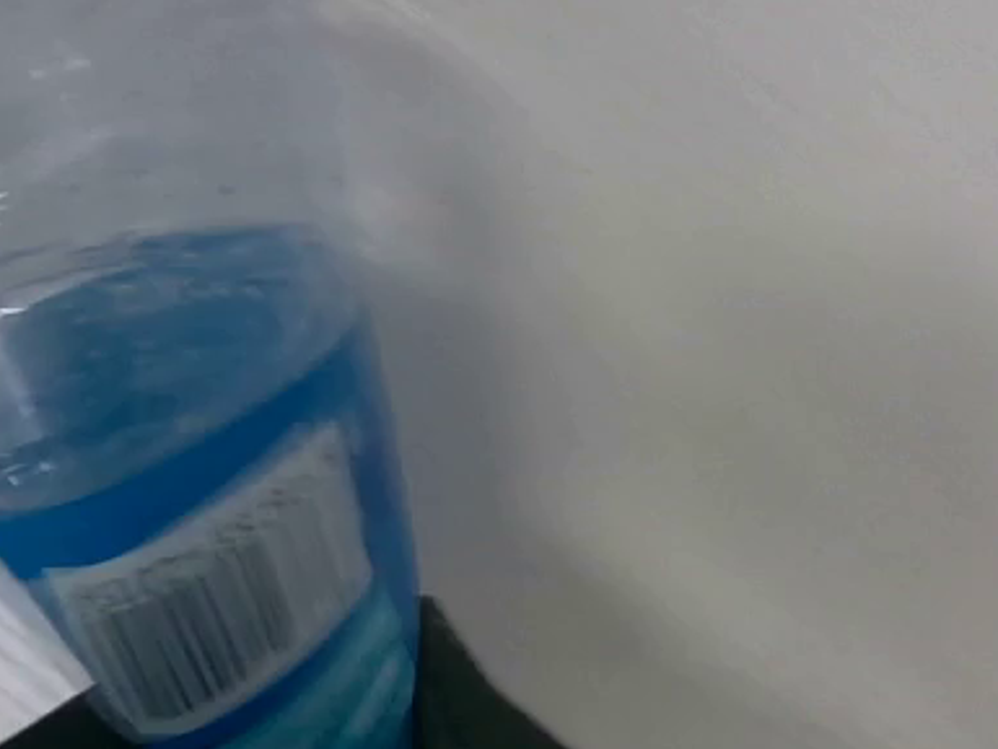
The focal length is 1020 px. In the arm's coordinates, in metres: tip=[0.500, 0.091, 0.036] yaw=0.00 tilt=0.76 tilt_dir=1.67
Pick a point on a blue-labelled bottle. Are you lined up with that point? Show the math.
Blue-labelled bottle: pixel (22, 107)
Where the gripper would land, going straight down: (312, 618)
Gap right in the picture: about -0.046 m
Gap up in the picture: about 0.077 m
Picture right, in the arm's axes = (cos(yaw), sin(yaw)) = (cos(0.00), sin(0.00)) = (1.000, 0.000)
Picture up, in the arm's axes = (-sin(yaw), cos(yaw)) = (0.000, 1.000)
Move = gap right * picture right + gap up * picture up = -0.046 * (1.000, 0.000) + 0.077 * (0.000, 1.000) = (-0.046, 0.077) m
New position = tip + move = (0.500, 0.091) + (-0.046, 0.077) = (0.454, 0.168) m
Distance to move = sqrt((-0.046)^2 + 0.077^2) = 0.090 m
Lined up (within 0.02 m)? 0.090 >= 0.02, so no
